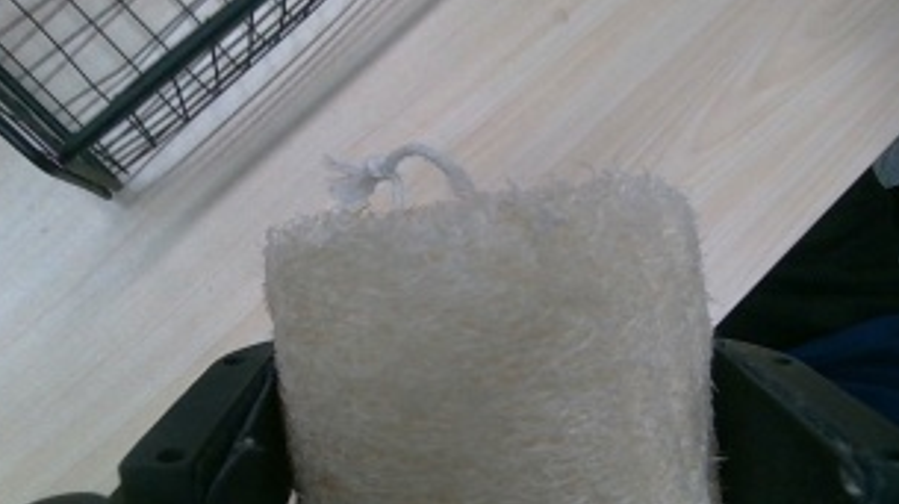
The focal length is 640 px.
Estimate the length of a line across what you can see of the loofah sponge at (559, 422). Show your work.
Physical size ≈ 5.5 cm
Endpoints: (293, 462), (708, 401)
Apparent size = √((708 - 293)² + (462 - 401)²) = 419 px
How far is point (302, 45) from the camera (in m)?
0.225
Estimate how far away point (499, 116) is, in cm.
25.1
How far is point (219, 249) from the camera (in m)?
0.226
